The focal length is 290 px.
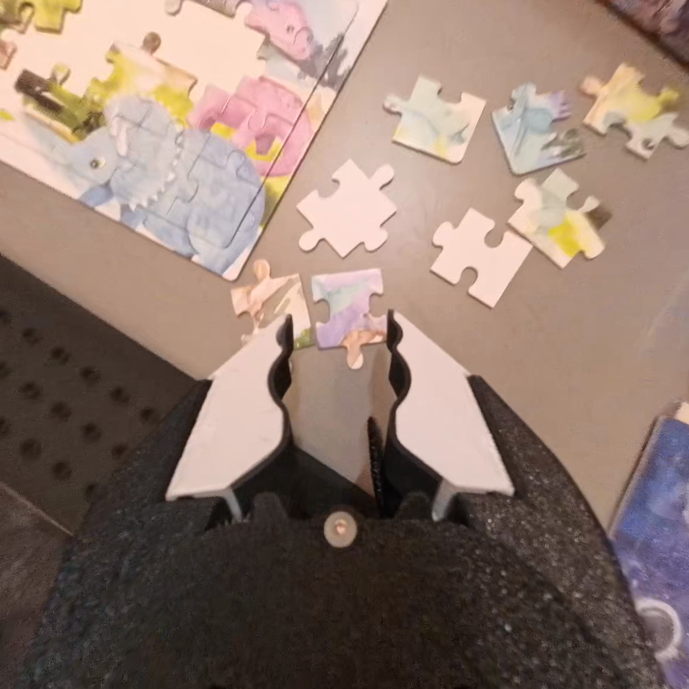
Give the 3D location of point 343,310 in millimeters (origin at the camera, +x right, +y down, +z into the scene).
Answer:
(-1, -21, 183)

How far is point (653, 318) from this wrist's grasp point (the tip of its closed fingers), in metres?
0.191

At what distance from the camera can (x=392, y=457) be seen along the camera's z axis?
74mm

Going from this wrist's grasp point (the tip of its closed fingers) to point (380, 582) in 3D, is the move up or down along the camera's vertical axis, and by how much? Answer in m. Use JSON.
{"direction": "down", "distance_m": 0.052}

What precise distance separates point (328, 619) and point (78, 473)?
186mm

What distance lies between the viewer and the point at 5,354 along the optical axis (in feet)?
0.539

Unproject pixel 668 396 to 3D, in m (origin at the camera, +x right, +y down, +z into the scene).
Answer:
(0.195, 0.031, 0.174)

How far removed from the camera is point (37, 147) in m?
0.192

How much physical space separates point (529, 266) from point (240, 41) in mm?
240

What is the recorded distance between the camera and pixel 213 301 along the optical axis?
0.186 meters

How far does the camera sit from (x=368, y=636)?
0.132 ft

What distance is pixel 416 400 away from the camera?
0.084 metres

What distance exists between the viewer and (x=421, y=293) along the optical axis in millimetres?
183

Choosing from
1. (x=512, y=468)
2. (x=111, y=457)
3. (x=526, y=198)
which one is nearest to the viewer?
(x=512, y=468)

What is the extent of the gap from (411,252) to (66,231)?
226mm

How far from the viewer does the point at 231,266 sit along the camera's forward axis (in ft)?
0.611

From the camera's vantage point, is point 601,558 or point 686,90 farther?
point 686,90

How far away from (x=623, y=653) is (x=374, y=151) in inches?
8.83

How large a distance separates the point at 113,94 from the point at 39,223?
3.89 inches

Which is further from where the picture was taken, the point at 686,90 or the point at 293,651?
the point at 686,90

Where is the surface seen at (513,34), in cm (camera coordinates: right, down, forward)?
(11.0, -20.1, 18.8)

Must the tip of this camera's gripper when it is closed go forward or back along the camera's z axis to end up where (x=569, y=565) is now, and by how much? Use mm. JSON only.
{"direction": "back", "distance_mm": 102}

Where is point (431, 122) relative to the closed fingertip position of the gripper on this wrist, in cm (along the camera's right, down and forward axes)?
(5.7, -12.7, 3.3)

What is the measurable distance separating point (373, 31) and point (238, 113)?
0.105 metres

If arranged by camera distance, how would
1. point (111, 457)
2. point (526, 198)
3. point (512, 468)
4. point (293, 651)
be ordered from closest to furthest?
point (293, 651) → point (512, 468) → point (111, 457) → point (526, 198)

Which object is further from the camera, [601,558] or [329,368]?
[329,368]

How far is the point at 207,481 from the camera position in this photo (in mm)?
63
